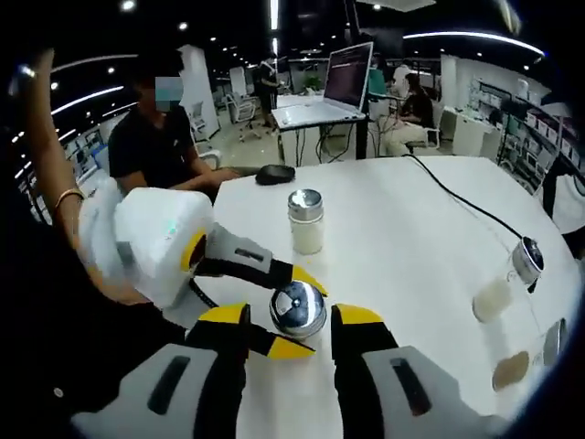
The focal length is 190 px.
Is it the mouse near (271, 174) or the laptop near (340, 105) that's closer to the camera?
The mouse.
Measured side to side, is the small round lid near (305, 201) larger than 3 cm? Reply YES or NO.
YES.
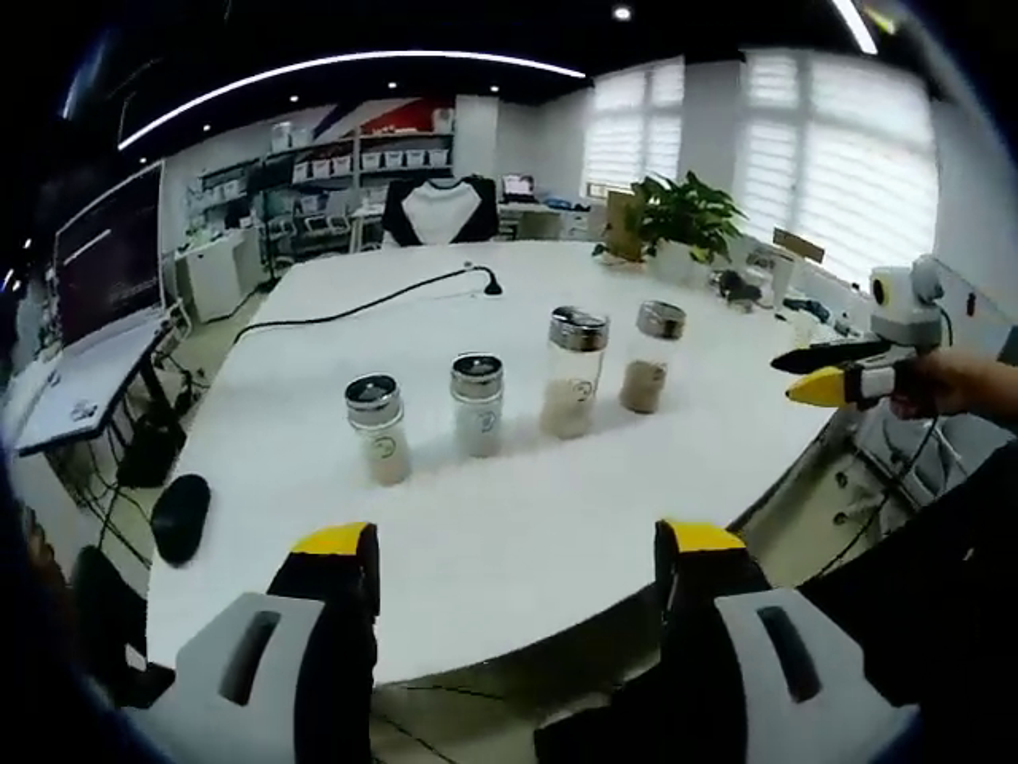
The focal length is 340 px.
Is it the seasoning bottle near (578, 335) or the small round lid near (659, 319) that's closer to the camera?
The seasoning bottle.
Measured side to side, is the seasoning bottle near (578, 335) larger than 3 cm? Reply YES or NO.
YES.
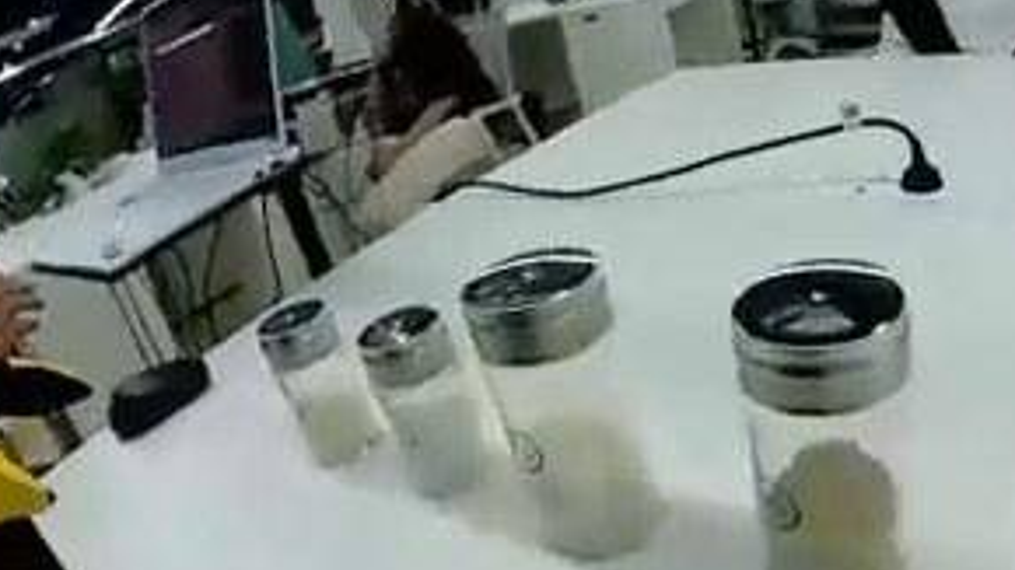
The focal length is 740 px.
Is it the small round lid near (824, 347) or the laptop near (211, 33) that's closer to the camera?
The small round lid.
